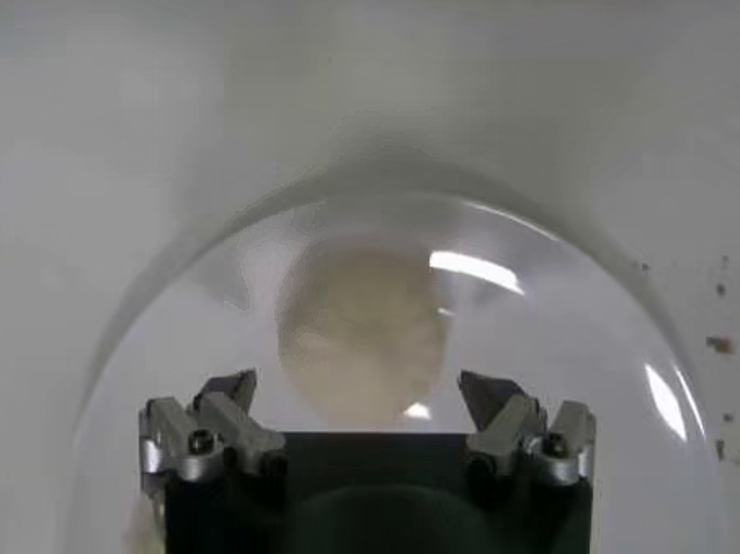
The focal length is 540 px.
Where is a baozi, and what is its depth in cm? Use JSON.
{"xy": [358, 329], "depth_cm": 27.0}
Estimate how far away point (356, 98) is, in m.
0.283
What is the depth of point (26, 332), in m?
0.270
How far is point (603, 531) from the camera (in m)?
0.267
